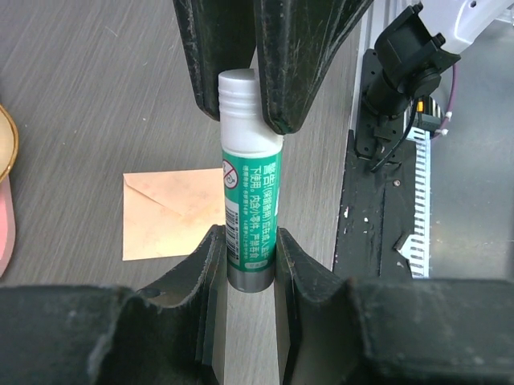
1. how wide the glue stick is, in m?
0.018
2. Looking at this photo, what's the depth of the glue stick, in m?
0.093
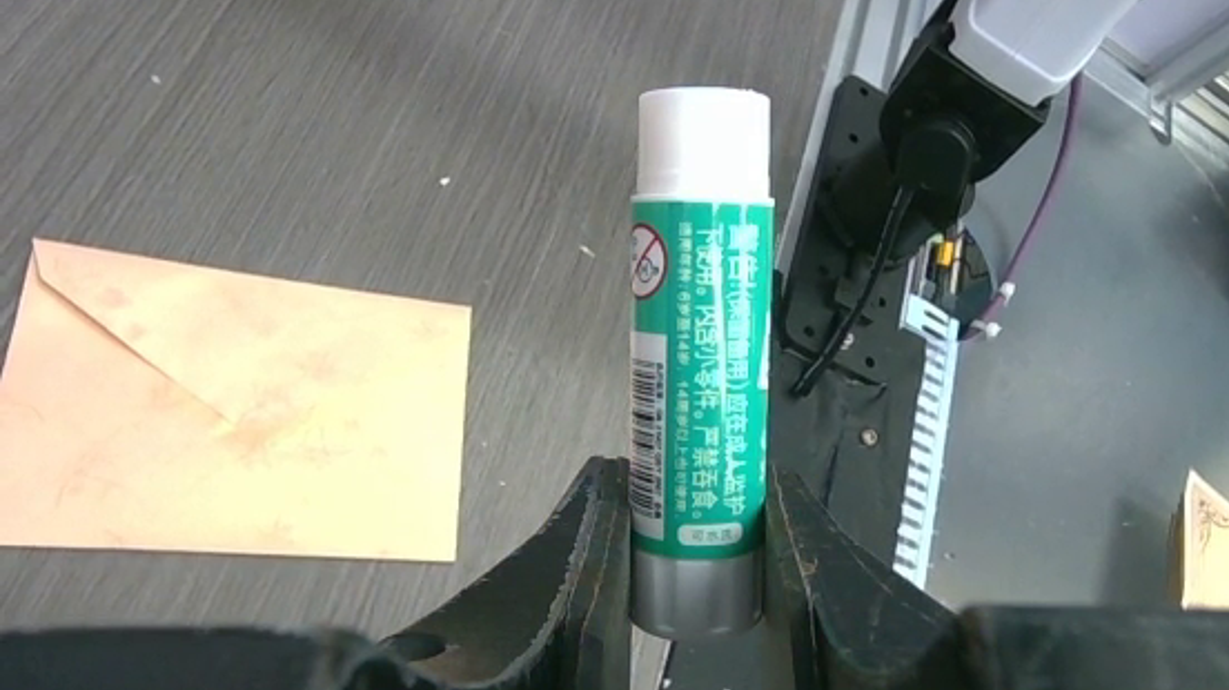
3. Looking at this photo, what's the depth of the glue stick, in m?
0.110
